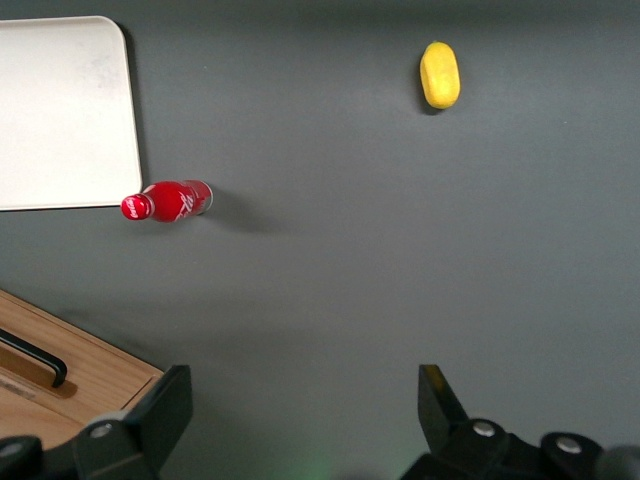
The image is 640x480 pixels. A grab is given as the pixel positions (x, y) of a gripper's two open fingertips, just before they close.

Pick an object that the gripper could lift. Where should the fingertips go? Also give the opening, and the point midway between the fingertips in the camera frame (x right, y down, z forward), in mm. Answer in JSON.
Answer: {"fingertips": [[413, 82], [461, 72]], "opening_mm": 67, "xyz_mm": [155, -225, 529]}

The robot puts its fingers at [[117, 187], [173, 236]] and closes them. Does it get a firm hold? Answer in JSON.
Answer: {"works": true}

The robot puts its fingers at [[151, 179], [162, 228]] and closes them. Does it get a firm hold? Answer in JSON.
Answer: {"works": true}

